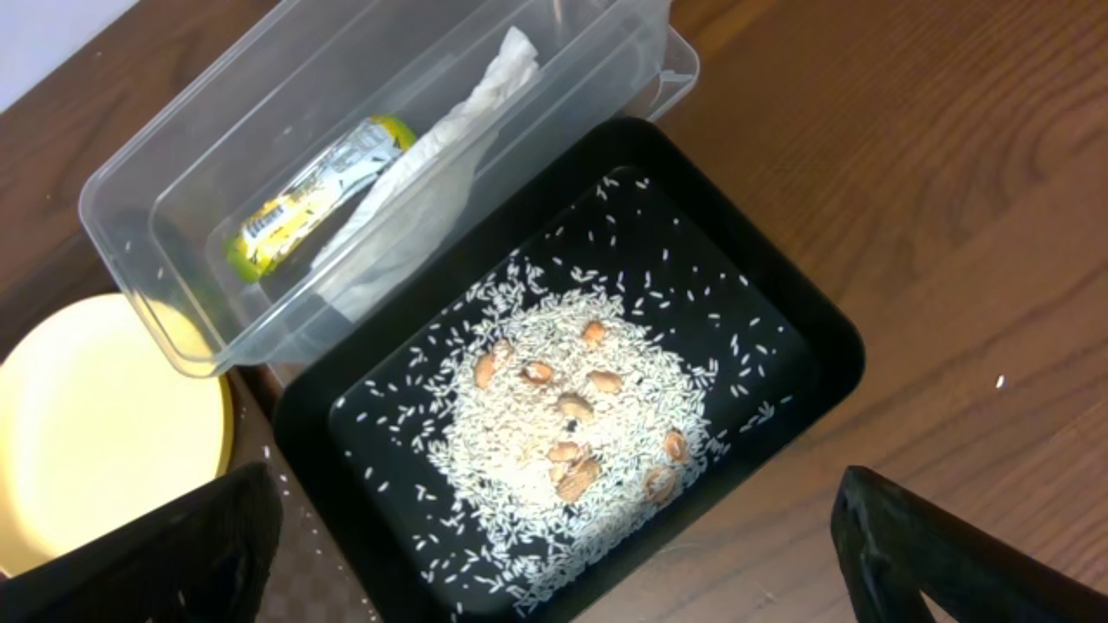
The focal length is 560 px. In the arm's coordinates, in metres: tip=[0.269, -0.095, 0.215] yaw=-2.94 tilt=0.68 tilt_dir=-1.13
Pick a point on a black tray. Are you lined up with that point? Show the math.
Black tray: at (625, 179)
Going straight down, the gripper lands at: (626, 462)
Error right in the picture ≈ 0.004 m
Error up in the picture ≈ 0.166 m
Picture right, in the arm's axes = (cos(yaw), sin(yaw)) = (cos(-2.94), sin(-2.94)) = (-0.980, -0.200)
Picture up, in the arm's axes = (-sin(yaw), cos(yaw)) = (0.200, -0.980)
Move = error right × picture right + error up × picture up = 0.004 × (-0.980, -0.200) + 0.166 × (0.200, -0.980) = (0.029, -0.163) m
Target = tip + move = (0.269, -0.095) + (0.029, -0.163) = (0.298, -0.258) m
Length of the move = √(0.029² + (-0.163)²) = 0.166 m
Lined up (within 0.02 m)? 0.166 ≥ 0.02, so no
